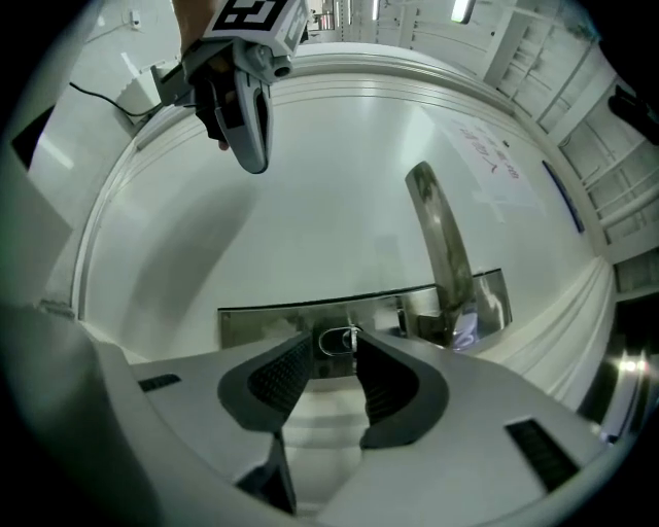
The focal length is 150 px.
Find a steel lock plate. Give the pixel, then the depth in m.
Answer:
(269, 320), 0.139 m

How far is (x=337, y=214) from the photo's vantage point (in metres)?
0.172

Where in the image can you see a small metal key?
[352,335]

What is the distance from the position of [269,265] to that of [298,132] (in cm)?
23.6

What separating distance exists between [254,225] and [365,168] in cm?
16.1

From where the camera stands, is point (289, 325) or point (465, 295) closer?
point (465, 295)

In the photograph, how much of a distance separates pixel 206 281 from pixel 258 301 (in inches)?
3.04

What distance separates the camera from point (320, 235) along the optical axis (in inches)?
6.54

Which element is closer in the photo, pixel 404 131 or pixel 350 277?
pixel 350 277

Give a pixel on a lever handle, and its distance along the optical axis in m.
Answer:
(442, 247), 0.089 m

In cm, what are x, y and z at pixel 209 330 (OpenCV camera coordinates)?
(-13.7, 8.1, 14.0)

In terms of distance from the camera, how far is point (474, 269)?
0.146 meters

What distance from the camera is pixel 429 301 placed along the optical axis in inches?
5.30

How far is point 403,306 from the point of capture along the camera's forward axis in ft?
0.447

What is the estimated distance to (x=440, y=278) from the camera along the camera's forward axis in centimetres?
9.0

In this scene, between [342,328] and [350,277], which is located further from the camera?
[350,277]

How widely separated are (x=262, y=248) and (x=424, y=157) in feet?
0.881

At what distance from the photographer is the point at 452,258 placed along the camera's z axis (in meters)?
0.083

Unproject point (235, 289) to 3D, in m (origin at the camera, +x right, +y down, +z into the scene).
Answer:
(-0.105, 0.033, 0.153)

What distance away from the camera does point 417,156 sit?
0.197m
